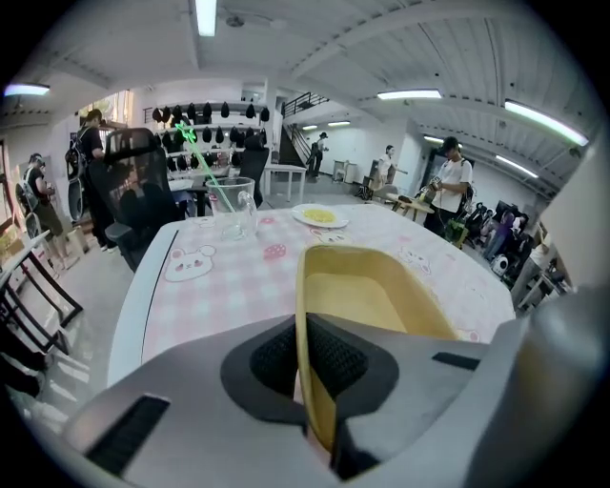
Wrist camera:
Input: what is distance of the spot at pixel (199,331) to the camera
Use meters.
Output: It's 0.113 m away.
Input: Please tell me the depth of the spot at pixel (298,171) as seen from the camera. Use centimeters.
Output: About 231.0 cm.
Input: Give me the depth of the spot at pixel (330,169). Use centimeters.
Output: About 535.1 cm from the camera.
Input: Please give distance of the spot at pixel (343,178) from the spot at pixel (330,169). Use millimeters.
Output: The distance is about 796 mm.
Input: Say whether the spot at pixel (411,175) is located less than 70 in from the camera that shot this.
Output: no
